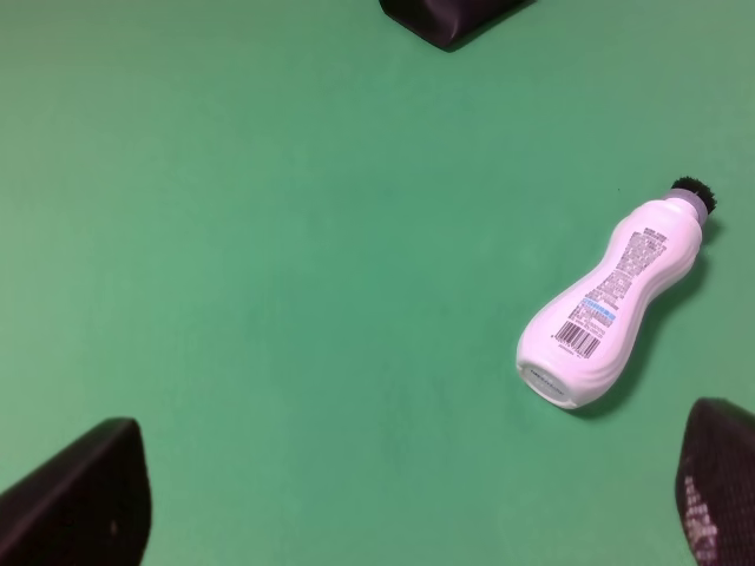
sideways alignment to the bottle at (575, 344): 88 millimetres right
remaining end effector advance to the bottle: 198 millimetres
